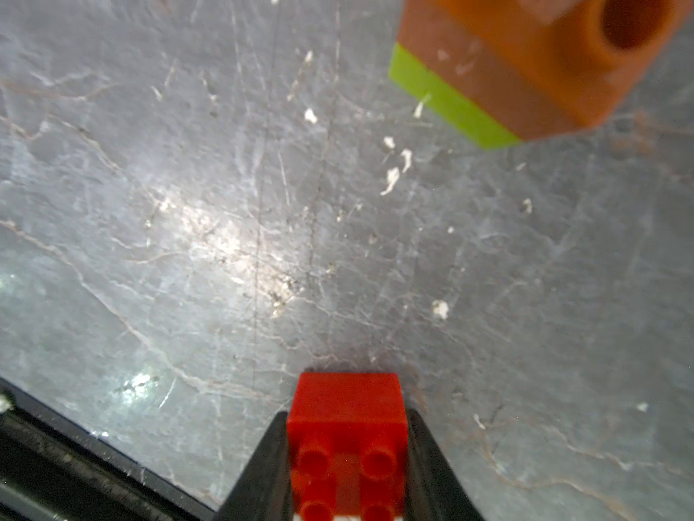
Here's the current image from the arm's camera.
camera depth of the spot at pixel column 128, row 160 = 8 centimetres
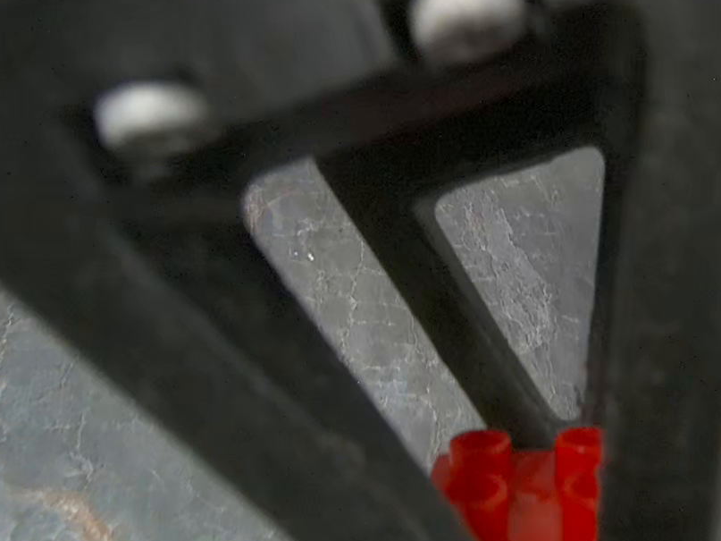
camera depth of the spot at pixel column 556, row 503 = 8 centimetres
